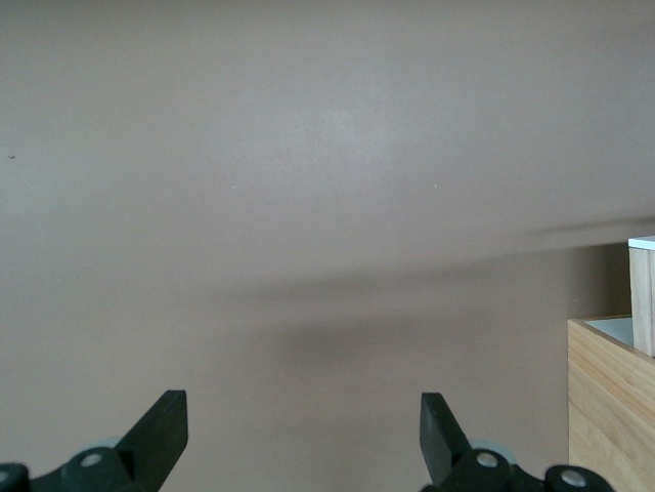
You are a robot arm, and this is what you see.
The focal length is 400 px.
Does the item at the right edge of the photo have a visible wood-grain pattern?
Yes, it has a visible wood-grain pattern.
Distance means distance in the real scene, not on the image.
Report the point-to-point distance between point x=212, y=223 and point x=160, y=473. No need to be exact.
45 centimeters
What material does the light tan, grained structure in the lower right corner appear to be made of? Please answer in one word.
Wood
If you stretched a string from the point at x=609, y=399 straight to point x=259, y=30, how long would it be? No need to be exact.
64 centimeters
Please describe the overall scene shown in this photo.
The photo shows a mostly bare, greyish-beige surface with soft shadows and a few tiny specks. Two black gripper fingers extend into view from the bottom edge. At the lower right, part of a light wooden structure is visible, with a paler piece above it.
